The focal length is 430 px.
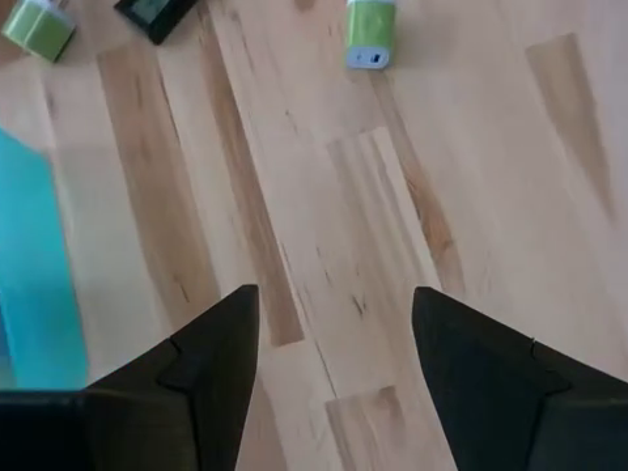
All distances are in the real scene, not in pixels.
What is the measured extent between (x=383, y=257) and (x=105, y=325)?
7.40 inches

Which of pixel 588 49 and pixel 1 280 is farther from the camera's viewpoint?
pixel 588 49

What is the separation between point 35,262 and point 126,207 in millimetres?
64

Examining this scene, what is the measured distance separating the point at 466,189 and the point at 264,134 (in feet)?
0.43

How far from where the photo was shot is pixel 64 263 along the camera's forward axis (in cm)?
27.9

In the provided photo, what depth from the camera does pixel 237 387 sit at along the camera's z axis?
0.275ft

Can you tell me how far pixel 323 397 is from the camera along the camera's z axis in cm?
25.7

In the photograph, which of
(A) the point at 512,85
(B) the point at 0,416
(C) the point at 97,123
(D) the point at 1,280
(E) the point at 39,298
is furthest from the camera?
(C) the point at 97,123

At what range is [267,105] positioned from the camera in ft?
0.92

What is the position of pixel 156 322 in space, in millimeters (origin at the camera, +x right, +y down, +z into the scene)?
(-103, 57, 272)

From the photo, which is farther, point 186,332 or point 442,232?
point 442,232

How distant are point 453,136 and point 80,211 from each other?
0.25 metres

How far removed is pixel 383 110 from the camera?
0.27 meters

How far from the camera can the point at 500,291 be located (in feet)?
0.83

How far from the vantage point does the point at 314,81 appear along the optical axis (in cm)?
27.8

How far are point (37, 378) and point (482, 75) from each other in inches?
12.40

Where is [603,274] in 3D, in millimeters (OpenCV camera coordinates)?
(167, 22, 249)

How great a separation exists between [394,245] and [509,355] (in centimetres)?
19.4

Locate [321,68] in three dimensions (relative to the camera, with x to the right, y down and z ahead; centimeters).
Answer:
(0.4, -10.9, 27.9)

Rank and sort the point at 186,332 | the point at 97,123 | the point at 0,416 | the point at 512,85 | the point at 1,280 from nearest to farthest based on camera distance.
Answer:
1. the point at 0,416
2. the point at 186,332
3. the point at 1,280
4. the point at 512,85
5. the point at 97,123

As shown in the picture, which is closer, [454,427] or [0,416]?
[0,416]

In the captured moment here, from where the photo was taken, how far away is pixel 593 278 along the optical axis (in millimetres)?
250

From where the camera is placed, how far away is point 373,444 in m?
0.25
